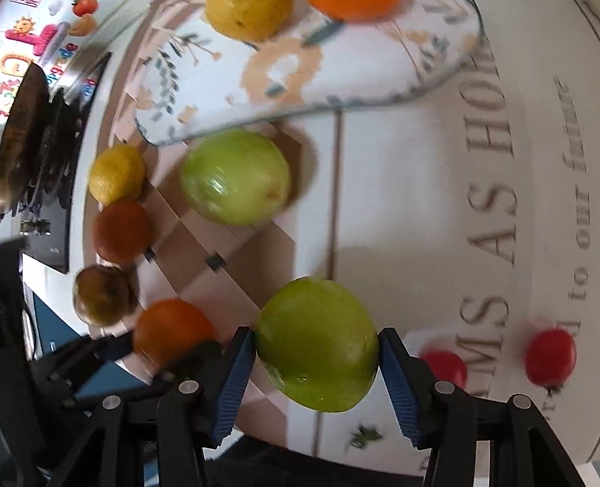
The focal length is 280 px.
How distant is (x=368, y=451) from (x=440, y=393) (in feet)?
0.39

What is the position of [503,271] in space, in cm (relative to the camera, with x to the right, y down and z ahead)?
(10.6, 1.3, 11.6)

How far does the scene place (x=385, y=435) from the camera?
13.6 cm

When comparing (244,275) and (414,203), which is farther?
(244,275)

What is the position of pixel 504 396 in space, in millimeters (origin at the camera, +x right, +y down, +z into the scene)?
(118, 87, 108)

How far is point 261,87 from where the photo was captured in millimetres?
169

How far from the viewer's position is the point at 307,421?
158mm

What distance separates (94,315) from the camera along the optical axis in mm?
194

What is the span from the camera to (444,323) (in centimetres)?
12.8

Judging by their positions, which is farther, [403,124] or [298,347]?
[403,124]

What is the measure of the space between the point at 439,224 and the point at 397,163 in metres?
0.04

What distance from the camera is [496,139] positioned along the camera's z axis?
0.12 meters

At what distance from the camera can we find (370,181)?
0.15 m

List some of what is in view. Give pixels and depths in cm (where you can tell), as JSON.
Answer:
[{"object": "green fruit", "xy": [317, 343], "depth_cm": 9.9}, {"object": "dark stove", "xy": [55, 243]}, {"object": "plate", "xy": [362, 80], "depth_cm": 14.0}]

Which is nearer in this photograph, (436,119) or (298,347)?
(298,347)

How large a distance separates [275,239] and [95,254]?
10.36 inches

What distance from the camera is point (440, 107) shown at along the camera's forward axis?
13.0 cm

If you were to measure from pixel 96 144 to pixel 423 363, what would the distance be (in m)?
0.43
